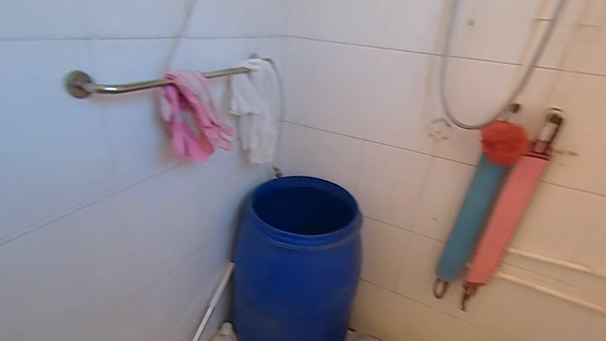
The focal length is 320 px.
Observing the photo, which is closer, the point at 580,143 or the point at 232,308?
the point at 580,143

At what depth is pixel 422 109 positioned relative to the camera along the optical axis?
109.8cm

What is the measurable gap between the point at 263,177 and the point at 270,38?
509 mm

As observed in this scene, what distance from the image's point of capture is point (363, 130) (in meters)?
1.25

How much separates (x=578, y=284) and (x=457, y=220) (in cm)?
42.4

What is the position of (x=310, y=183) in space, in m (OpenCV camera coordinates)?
(0.030, 0.052, 1.273)

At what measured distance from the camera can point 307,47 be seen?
1.16 m

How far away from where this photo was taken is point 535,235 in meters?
1.06

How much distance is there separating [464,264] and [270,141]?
0.84 meters

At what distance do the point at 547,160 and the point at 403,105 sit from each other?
0.47 m

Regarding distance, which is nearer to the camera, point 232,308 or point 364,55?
point 364,55

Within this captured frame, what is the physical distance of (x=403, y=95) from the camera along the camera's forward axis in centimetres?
113.0

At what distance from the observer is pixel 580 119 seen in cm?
91.5

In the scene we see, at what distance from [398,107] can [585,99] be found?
0.52 metres

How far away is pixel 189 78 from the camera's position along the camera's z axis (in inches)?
27.76

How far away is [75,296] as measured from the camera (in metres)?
0.77

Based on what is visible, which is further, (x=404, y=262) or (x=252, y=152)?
(x=404, y=262)

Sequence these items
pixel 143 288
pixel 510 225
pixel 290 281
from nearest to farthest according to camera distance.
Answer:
pixel 143 288 < pixel 510 225 < pixel 290 281

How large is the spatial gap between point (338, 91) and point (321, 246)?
60.9 centimetres

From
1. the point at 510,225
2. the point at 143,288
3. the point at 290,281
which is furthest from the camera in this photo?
the point at 290,281

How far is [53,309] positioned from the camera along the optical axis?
72.3 centimetres

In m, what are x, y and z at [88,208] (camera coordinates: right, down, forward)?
(-0.478, 0.085, 0.702)

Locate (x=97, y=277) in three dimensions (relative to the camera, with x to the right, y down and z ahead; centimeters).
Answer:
(-52.6, 27.3, 80.8)
